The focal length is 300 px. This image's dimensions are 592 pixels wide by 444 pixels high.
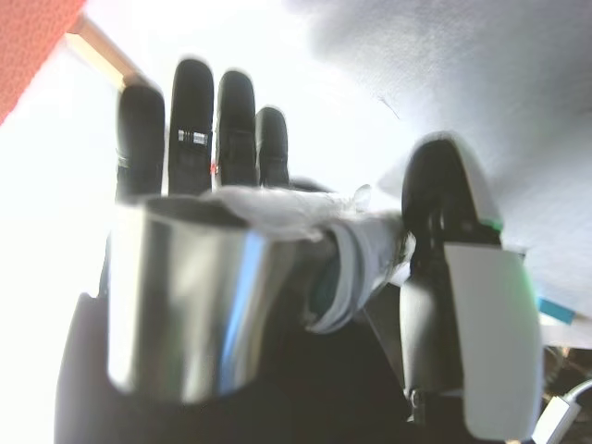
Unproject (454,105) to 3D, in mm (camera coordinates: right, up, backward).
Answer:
(70, 59, -128)

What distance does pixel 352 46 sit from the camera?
0.126 m

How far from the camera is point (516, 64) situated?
0.098 m

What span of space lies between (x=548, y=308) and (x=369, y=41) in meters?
0.295

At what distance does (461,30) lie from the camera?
0.097 metres

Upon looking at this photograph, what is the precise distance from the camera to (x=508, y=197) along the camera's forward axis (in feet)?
0.555

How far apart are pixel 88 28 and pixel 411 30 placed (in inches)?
9.30

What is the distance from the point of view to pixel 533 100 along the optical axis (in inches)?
4.23

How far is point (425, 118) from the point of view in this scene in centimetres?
14.5

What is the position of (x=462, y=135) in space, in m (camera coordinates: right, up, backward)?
(0.082, 0.051, -0.144)

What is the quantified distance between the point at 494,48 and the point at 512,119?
3.5 centimetres

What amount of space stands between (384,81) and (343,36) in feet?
0.091

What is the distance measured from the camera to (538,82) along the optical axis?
100 mm

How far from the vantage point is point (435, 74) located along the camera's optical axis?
0.118m

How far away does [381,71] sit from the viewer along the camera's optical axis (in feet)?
0.431

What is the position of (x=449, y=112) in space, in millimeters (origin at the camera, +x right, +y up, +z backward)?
(70, 58, -134)

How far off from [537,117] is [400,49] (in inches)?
2.42
